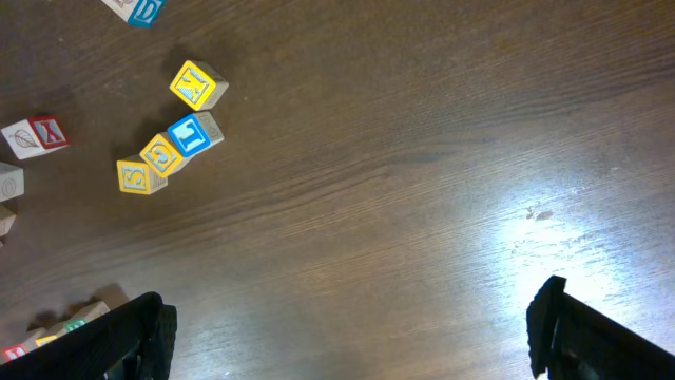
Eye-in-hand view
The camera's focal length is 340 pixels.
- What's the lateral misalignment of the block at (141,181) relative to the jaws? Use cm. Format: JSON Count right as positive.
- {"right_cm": -18.1}
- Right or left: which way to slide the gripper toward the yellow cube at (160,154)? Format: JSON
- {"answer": "left"}
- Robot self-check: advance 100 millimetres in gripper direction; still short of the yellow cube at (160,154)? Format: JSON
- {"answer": true}
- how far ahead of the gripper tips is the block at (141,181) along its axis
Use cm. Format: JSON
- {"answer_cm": 21.8}
